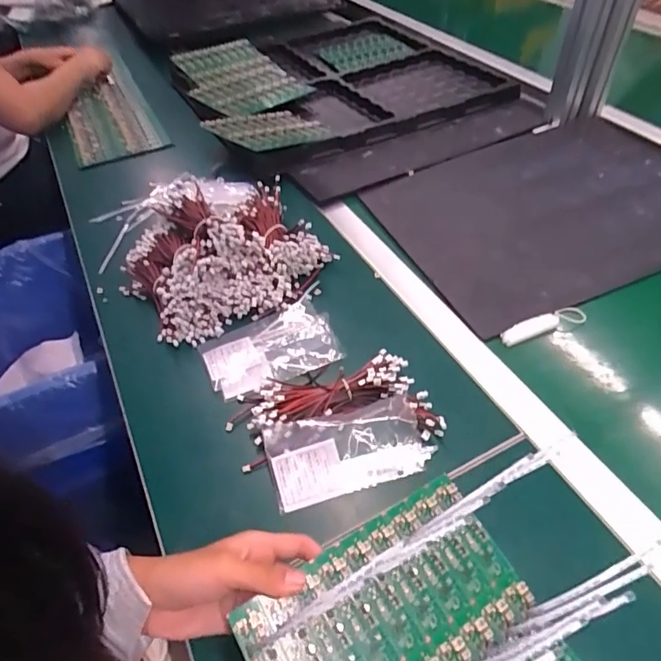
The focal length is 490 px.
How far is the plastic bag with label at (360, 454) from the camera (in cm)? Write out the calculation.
Edge pixels: (275, 488), (437, 447)
Real span ≈ 16.2 cm
Span in the image = √((437 − 275)² + (488 − 447)²) = 167 px
Distance from the camera = focal length × real span ÷ span in the image = 490 × 16.2 ÷ 167 = 47.5 cm
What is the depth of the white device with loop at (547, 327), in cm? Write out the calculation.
Edge pixels: (500, 339), (583, 312)
Real span ≈ 10.3 cm
Span in the image = √((583 − 500)² + (339 − 312)²) = 87 px
Distance from the camera = focal length × real span ÷ span in the image = 490 × 10.3 ÷ 87 = 58.0 cm
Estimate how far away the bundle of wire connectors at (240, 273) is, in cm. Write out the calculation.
Edge pixels: (125, 259), (333, 259)
Real span ≈ 26.7 cm
Span in the image = 333 − 125 = 208 px
Distance from the camera = focal length × real span ÷ span in the image = 490 × 26.7 ÷ 208 = 62.9 cm
